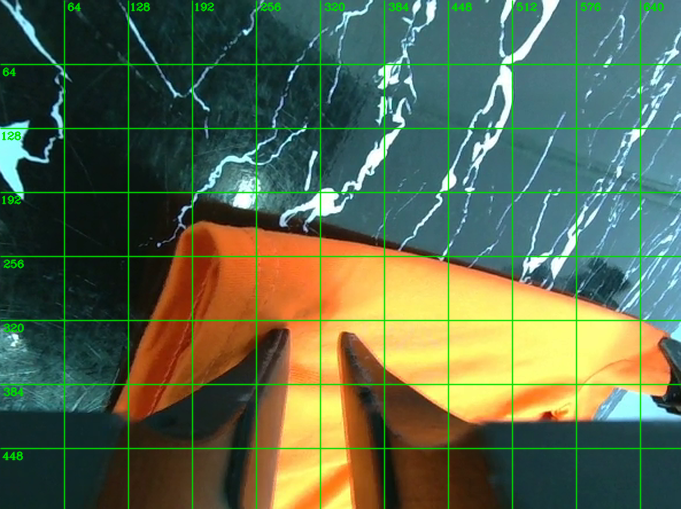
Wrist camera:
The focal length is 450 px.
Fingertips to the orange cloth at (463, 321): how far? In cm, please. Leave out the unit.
10.2
